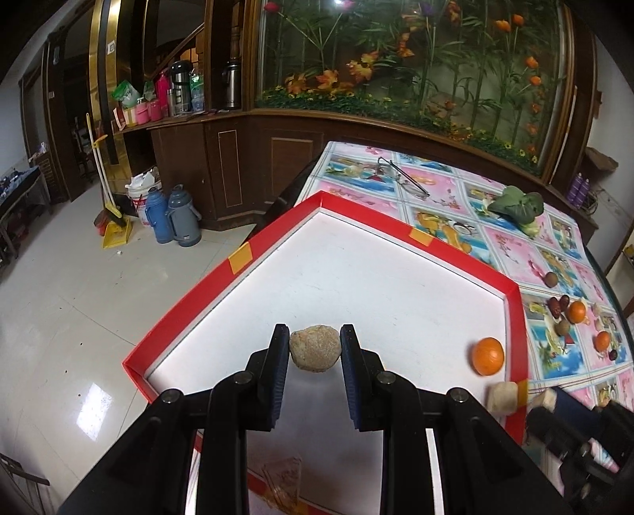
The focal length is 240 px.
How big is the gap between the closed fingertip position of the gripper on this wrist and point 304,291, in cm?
6.5

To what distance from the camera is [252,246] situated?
192mm

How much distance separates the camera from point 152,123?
97.6cm

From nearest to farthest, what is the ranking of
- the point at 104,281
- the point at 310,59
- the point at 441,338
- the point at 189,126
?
the point at 441,338 < the point at 310,59 < the point at 189,126 < the point at 104,281

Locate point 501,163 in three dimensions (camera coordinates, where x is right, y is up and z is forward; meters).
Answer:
(0.960, 0.535, 0.893)

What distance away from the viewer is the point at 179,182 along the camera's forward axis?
121.0 centimetres

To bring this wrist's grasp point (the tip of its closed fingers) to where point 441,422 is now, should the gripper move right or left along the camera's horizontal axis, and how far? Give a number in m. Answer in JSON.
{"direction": "right", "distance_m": 0.042}

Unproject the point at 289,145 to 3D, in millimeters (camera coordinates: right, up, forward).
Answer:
(-126, 622, 1133)

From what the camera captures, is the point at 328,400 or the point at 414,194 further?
the point at 414,194

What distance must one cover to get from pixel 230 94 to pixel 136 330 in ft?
4.289

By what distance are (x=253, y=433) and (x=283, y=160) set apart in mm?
1272

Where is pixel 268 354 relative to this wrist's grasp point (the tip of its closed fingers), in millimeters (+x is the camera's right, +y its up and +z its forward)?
(-18, 0, -38)

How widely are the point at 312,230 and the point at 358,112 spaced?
1042mm

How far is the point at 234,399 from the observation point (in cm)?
6.6

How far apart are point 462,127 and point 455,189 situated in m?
0.894

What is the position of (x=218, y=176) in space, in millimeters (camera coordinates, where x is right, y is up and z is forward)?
(-521, 501, 1195)

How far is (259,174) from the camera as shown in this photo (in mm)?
1278

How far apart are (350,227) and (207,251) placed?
1.235 metres

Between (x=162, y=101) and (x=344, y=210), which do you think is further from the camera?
(x=162, y=101)

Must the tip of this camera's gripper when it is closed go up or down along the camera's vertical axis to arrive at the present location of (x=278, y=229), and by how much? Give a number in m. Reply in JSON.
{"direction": "up", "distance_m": 0.070}

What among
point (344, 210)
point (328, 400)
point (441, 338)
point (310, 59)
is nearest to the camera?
point (328, 400)

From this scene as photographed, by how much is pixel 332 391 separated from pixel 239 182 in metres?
1.350

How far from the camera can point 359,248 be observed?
0.784 ft

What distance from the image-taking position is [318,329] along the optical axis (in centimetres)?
11.7

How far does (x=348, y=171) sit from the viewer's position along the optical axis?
394 mm

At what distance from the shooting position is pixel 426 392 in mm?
71

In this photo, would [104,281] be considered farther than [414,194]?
Yes
